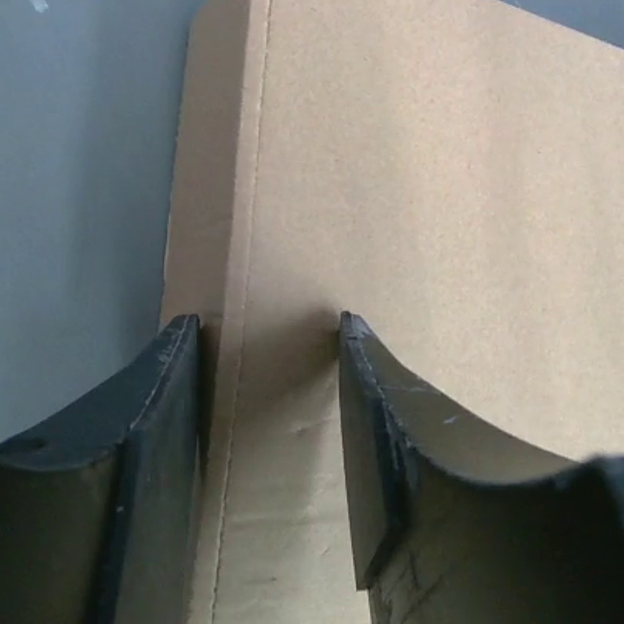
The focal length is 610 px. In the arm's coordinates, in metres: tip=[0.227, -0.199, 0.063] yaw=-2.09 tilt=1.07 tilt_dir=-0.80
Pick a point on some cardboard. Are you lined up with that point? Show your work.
Cardboard: pixel (421, 158)
Where the gripper would land if lowered vertically: (270, 331)
Error right in the image ≈ 0.041 m
Error up in the image ≈ 0.047 m
Image right, in the arm's axes = (cos(yaw), sin(yaw)) = (cos(-2.09), sin(-2.09)) = (-0.496, -0.868)
Image up, in the arm's axes = (-sin(yaw), cos(yaw)) = (0.868, -0.496)
Move = error right × image right + error up × image up = 0.041 × (-0.496, -0.868) + 0.047 × (0.868, -0.496) = (0.020, -0.059) m
New position = tip + move = (0.227, -0.199) + (0.020, -0.059) = (0.247, -0.258) m
Length of the move = √(0.020² + (-0.059)²) = 0.062 m
Lined up (within 0.02 m)? 0.062 ≥ 0.02, so no
